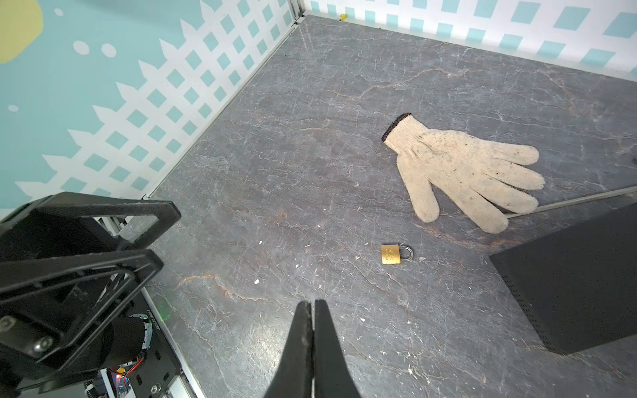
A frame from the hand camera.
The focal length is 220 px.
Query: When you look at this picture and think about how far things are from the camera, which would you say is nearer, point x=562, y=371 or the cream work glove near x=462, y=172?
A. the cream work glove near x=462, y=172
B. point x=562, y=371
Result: B
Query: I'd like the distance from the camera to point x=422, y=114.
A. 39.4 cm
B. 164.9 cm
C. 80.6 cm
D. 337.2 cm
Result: A
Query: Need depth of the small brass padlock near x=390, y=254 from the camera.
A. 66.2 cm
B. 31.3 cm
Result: B
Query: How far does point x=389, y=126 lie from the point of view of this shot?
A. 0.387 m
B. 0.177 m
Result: A
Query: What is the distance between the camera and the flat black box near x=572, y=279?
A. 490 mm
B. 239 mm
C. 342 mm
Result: B
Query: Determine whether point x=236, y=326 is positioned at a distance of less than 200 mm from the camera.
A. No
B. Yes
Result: A
